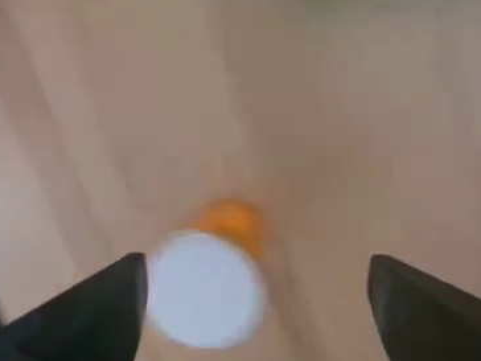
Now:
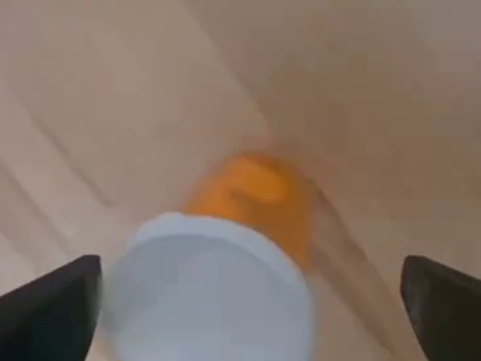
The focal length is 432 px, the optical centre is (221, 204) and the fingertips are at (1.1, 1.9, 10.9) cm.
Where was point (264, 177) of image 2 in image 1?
[242, 218]
